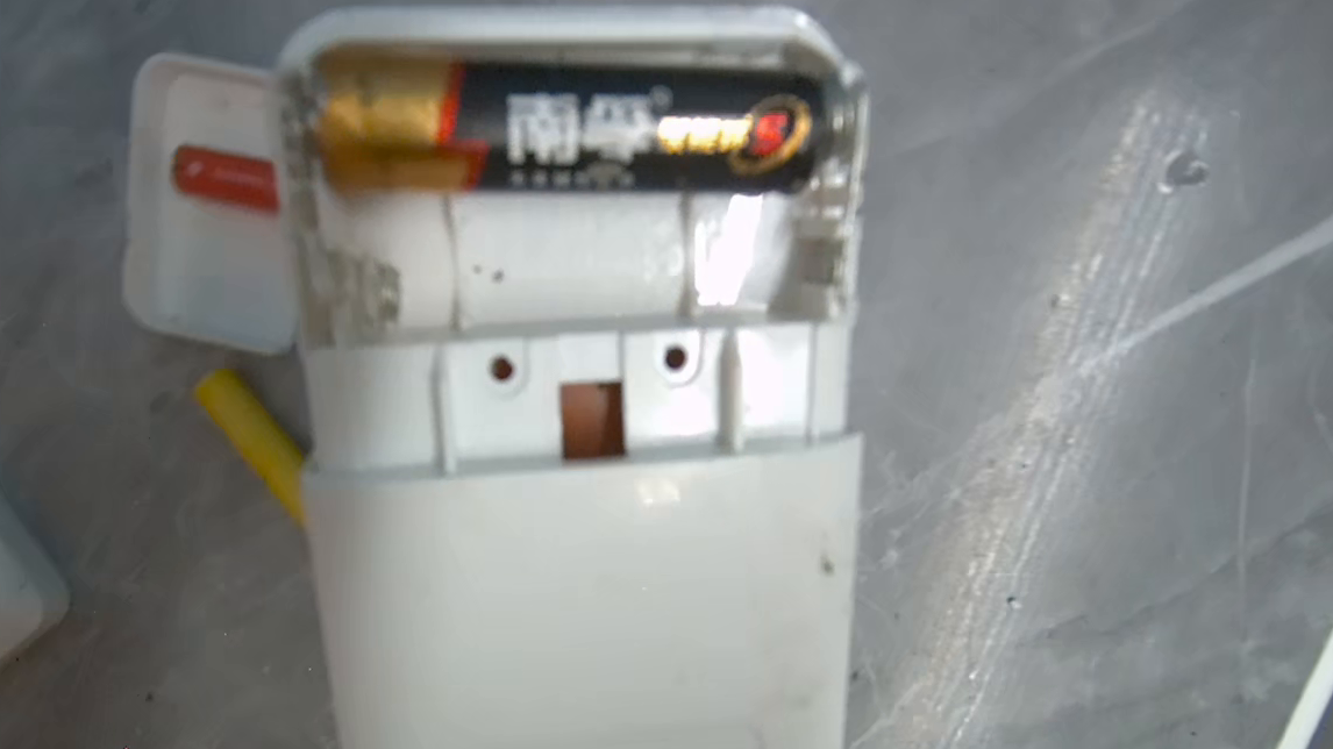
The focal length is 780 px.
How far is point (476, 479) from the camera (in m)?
0.068
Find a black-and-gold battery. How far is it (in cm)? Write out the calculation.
Location: (420, 123)
Opposite edges: (313, 120), (828, 122)
Size in pixels = √((828 - 313)² + (122 - 120)²) = 515 px
Real size ≈ 4.4 cm
Depth = focal length × real size / size in pixels = 780 × 4.4 / 515 = 6.7 cm
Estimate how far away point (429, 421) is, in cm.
6.9
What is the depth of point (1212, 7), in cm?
15.7
